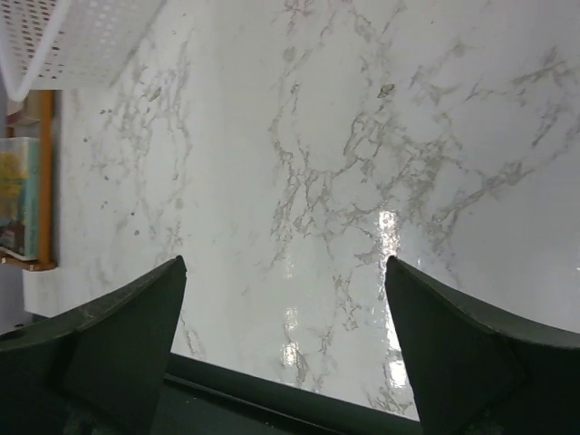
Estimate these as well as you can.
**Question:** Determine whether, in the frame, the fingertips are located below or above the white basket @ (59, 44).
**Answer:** The fingertips appear below the white basket @ (59, 44) in the frame.

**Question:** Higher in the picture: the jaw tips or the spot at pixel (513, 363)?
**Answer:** The jaw tips are higher in the picture.

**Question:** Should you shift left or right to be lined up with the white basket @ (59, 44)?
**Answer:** From what I can see, left.

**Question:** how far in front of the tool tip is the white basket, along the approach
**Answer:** 27.9 centimeters forward.

